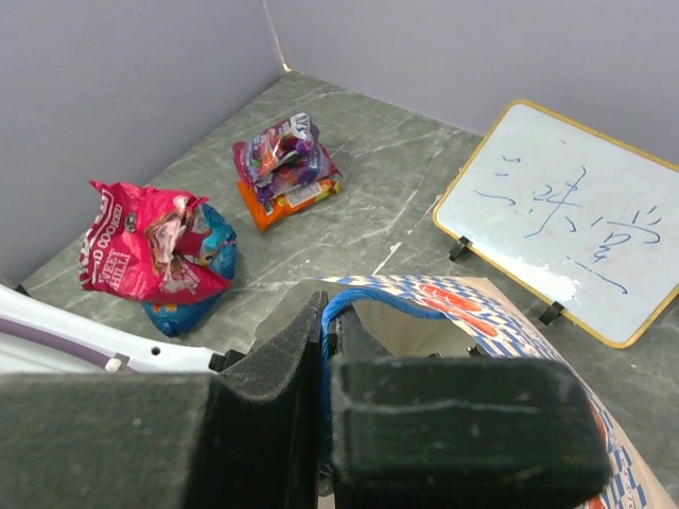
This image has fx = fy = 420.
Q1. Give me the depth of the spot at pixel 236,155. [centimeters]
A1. Approximately 69.6 cm.

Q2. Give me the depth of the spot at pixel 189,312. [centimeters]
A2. Approximately 58.4 cm.

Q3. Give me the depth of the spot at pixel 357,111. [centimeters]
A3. Approximately 84.3 cm.

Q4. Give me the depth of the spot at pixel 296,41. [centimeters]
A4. Approximately 90.5 cm.

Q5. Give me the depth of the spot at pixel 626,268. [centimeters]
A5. Approximately 48.2 cm.

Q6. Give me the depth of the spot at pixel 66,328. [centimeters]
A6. Approximately 24.3 cm.

